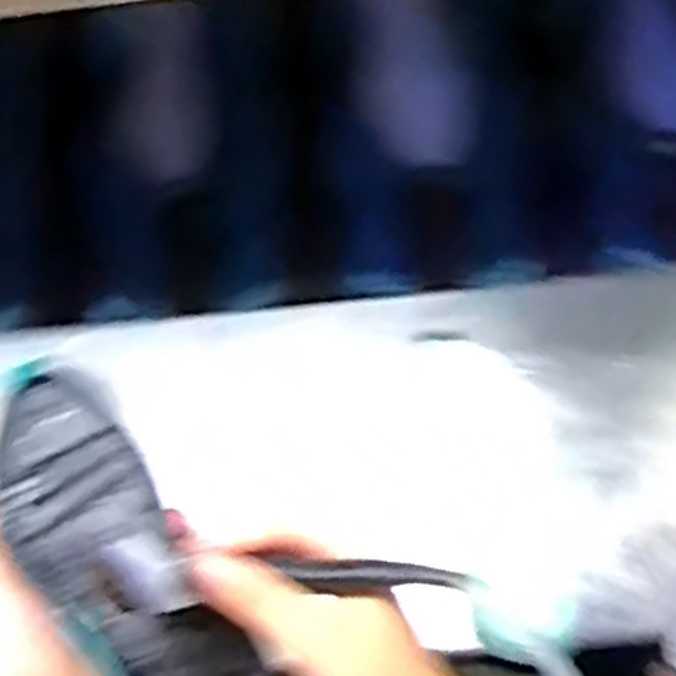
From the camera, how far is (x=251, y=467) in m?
0.632

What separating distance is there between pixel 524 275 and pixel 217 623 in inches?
14.17

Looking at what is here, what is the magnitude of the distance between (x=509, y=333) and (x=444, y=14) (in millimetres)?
245

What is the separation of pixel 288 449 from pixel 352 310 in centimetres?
10.6

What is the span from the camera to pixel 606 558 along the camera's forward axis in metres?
0.619

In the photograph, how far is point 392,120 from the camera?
78.1 centimetres

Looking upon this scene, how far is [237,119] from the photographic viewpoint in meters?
0.788

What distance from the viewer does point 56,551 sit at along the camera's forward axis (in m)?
0.455

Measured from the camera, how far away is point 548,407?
2.159ft

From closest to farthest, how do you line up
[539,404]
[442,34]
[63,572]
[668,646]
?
1. [63,572]
2. [668,646]
3. [539,404]
4. [442,34]

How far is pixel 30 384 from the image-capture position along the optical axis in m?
0.472

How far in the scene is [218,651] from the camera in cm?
46.0

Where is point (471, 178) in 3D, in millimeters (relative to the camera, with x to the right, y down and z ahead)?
(103, -123, 775)

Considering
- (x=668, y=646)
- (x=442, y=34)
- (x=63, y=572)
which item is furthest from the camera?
(x=442, y=34)

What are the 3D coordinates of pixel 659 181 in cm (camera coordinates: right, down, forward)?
(24.8, -12.0, 77.4)

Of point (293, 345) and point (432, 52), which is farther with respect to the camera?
point (432, 52)

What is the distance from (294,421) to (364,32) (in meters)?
0.314

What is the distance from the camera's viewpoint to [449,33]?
2.441 ft

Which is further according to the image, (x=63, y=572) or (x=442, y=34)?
(x=442, y=34)

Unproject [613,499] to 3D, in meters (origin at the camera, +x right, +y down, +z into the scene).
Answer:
(0.181, 0.106, 0.652)

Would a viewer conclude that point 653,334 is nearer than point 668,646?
No

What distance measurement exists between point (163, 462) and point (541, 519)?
0.242 meters

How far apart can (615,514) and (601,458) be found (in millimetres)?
39
